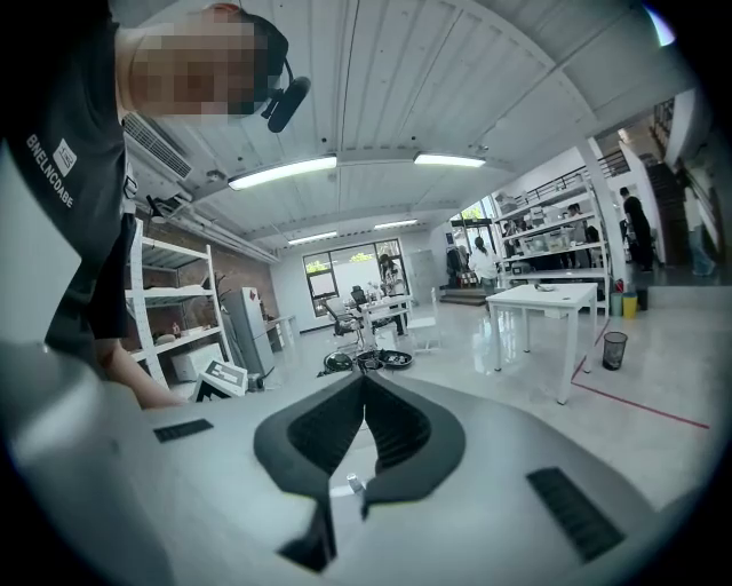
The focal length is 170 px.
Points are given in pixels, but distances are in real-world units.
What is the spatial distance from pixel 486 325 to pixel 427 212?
3059mm

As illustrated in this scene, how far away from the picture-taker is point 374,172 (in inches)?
96.61

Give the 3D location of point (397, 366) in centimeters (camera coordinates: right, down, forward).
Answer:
(36.0, 92.0, 195.2)

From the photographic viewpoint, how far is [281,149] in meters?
1.55

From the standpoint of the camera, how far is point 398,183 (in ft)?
9.58

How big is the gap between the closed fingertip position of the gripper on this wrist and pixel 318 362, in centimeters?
299.9

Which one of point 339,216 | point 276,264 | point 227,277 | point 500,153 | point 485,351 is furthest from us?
point 276,264

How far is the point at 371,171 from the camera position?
240.8 cm

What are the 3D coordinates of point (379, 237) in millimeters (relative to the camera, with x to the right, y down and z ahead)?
(324, -1445, 4636)

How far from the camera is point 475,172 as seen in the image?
261.6 centimetres

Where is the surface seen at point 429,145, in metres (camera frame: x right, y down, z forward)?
(0.870, -2.019, 1.932)

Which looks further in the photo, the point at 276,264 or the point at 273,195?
the point at 276,264

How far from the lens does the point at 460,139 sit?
70.07 inches

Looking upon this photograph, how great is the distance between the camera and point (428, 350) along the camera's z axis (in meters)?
2.17

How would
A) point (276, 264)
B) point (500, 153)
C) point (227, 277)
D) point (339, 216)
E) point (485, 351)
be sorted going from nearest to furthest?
1. point (485, 351)
2. point (500, 153)
3. point (227, 277)
4. point (339, 216)
5. point (276, 264)

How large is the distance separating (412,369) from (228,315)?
253.0cm

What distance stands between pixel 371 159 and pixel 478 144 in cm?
172.3

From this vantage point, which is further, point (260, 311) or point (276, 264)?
point (276, 264)

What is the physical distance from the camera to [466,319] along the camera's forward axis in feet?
10.27

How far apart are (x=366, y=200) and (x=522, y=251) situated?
3.27 meters

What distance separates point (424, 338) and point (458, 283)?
9.811 ft

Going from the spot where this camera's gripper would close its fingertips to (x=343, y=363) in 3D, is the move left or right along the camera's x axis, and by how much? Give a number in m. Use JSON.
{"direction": "left", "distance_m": 0.300}

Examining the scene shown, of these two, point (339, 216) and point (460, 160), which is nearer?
point (460, 160)

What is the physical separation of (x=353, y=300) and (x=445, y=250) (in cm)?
311.1

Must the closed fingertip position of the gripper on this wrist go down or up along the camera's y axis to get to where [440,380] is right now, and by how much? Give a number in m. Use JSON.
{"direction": "down", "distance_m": 0.853}

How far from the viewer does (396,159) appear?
1932mm

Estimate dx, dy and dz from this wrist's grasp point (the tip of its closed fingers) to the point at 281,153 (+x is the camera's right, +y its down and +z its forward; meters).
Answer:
(-1.010, -1.674, 1.514)
